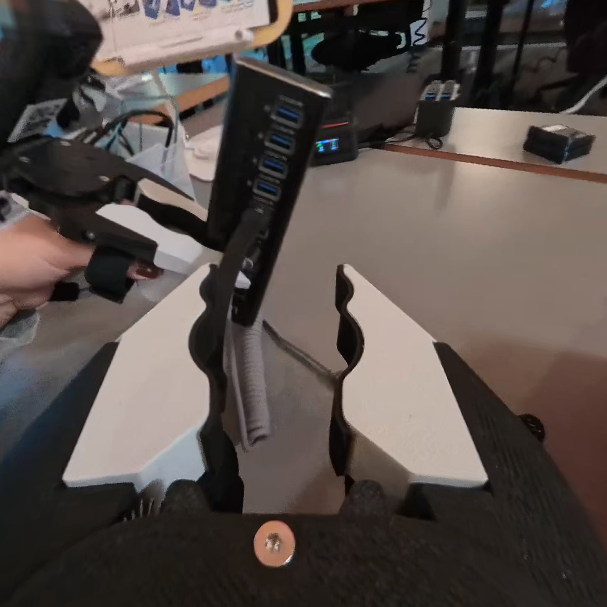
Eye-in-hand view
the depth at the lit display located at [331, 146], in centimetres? 50.5 cm
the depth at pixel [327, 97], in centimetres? 16.9 cm
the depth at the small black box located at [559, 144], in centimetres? 42.6 cm
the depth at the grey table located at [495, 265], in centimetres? 33.1 cm
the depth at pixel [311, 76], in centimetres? 72.2 cm
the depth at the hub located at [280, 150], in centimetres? 18.5 cm
